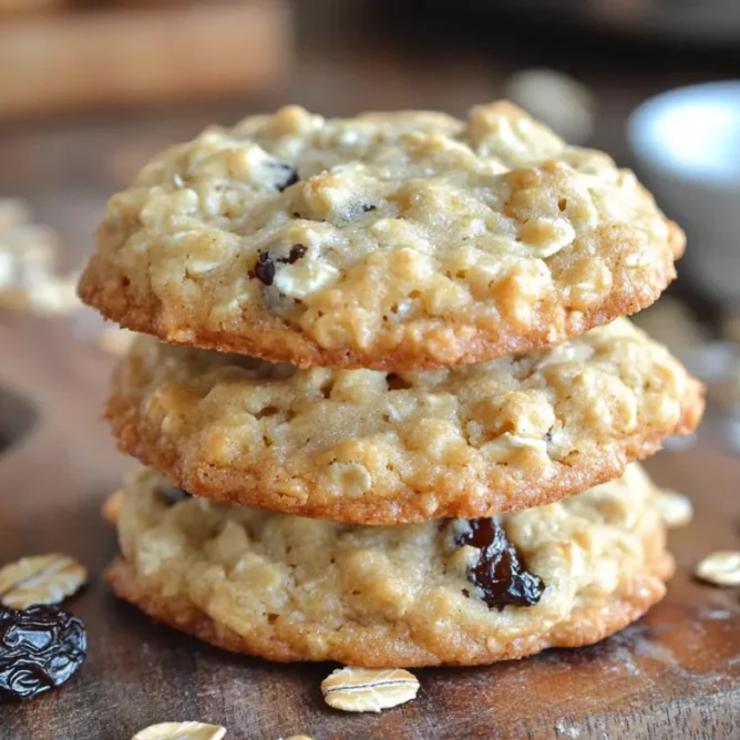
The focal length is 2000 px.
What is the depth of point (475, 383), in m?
0.240
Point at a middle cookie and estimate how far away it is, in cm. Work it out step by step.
Position in the image: (401, 428)
Edge pixels: (115, 437), (696, 419)
Apparent size = sqrt((696 - 115)**2 + (437 - 419)**2) = 581 px
Real size ~ 6.9 cm
Depth = focal length * real size / apparent size = 2000 * 6.9 / 581 = 23.8 cm
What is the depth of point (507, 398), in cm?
23.6
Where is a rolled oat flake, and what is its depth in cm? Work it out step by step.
Position in the image: (369, 689)
Edge pixels: (324, 691), (420, 687)
Apparent size = sqrt((420 - 324)**2 + (691 - 687)**2) = 96 px
Real size ~ 1.1 cm
Depth = focal length * real size / apparent size = 2000 * 1.1 / 96 = 22.9 cm
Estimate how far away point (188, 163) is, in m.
0.256
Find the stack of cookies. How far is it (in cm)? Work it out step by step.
Position in the image: (388, 388)
Edge pixels: (89, 270), (660, 492)
Apparent size = sqrt((660 - 89)**2 + (492 - 270)**2) = 613 px
Real size ~ 7.4 cm
Depth = focal length * real size / apparent size = 2000 * 7.4 / 613 = 24.1 cm
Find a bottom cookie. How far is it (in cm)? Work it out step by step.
Position in the image: (392, 578)
Edge pixels: (106, 574), (669, 574)
Apparent size = 669 - 106 = 563 px
Real size ~ 6.9 cm
Depth = focal length * real size / apparent size = 2000 * 6.9 / 563 = 24.5 cm
